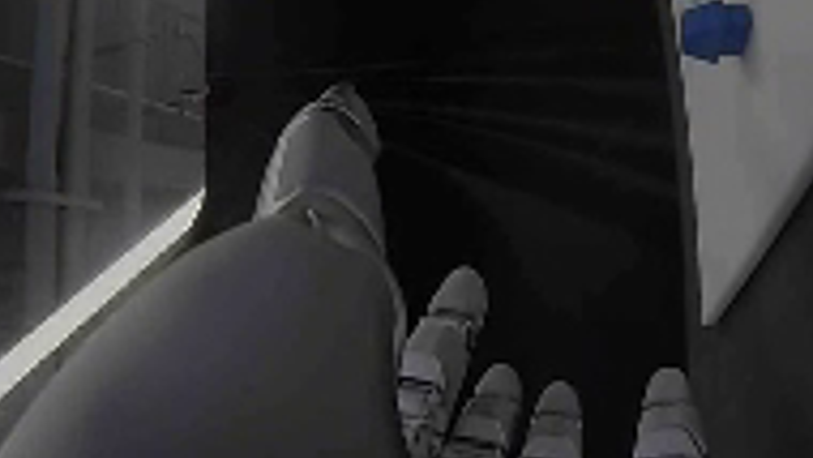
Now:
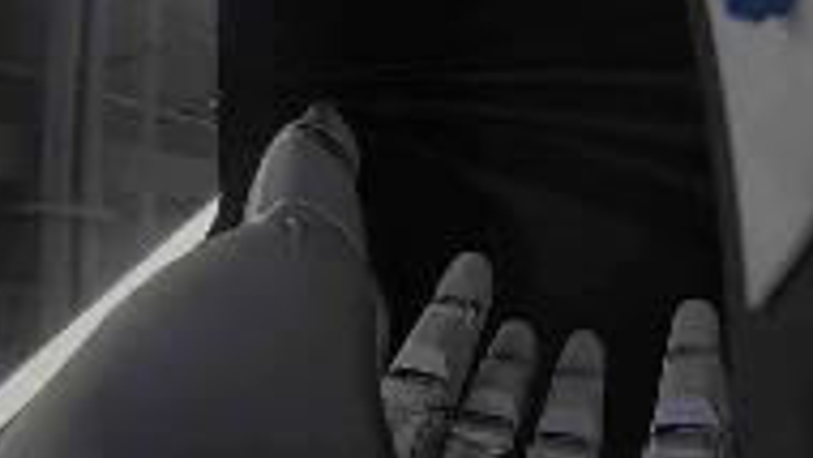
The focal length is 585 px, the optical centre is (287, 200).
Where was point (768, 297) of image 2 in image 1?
[719, 315]
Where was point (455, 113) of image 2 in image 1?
[438, 115]
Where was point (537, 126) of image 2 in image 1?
[518, 130]
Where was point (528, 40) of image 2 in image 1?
[511, 45]
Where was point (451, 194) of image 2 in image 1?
[432, 195]
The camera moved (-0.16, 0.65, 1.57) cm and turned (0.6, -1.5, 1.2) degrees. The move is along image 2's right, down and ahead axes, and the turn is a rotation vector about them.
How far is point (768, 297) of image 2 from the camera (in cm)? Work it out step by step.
Same point in image 1: (719, 315)
Lens distortion: too large to triangulate
Depth by eye ≈ 19.2 cm
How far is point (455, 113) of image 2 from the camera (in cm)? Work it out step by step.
Same point in image 1: (438, 115)
Lens distortion: too large to triangulate
Depth by eye ≈ 111.1 cm
